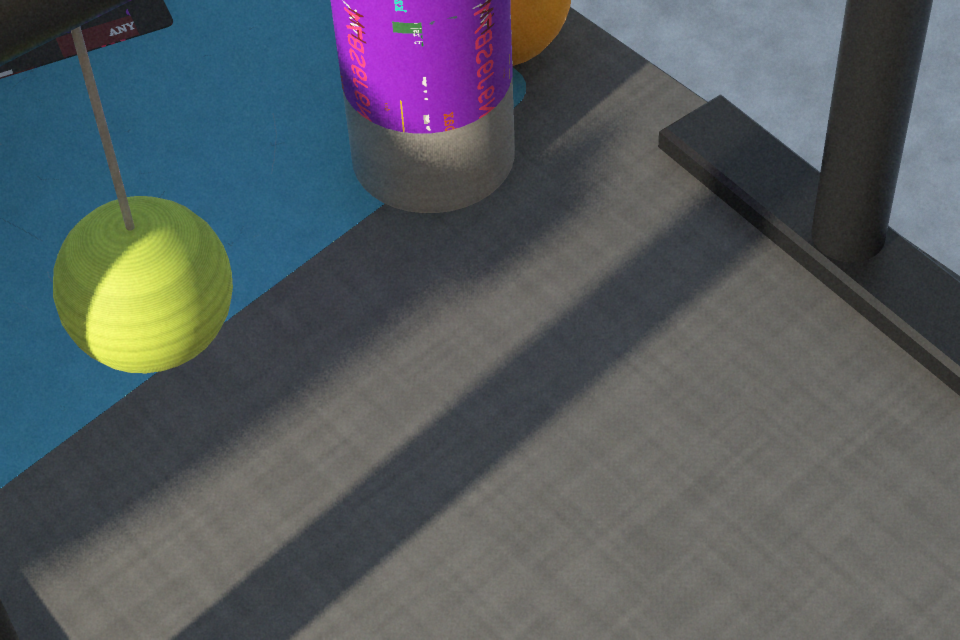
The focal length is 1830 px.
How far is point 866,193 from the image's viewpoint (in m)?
0.590

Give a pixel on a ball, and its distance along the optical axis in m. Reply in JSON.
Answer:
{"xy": [142, 285], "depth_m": 0.393}

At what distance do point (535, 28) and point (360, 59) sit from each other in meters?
0.088

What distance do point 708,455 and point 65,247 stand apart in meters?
0.251

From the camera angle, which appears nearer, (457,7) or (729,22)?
(457,7)

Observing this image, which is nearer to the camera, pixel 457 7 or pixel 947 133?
pixel 457 7

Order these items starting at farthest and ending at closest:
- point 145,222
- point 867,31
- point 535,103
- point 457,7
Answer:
point 535,103 → point 457,7 → point 867,31 → point 145,222

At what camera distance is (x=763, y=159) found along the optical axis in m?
0.648

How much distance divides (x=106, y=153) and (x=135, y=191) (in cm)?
29.2

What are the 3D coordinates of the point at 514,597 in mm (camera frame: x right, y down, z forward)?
(10, 84, 553)

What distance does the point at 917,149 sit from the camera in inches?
76.18

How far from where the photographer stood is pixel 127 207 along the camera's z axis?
0.391 m

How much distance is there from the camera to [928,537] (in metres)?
0.561

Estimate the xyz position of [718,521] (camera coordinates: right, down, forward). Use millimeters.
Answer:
(74, 62, 567)

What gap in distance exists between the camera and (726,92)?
2.000 meters

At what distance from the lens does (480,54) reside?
1.984ft

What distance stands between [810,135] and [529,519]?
1447mm

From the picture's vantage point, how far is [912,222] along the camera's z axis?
6.135 ft
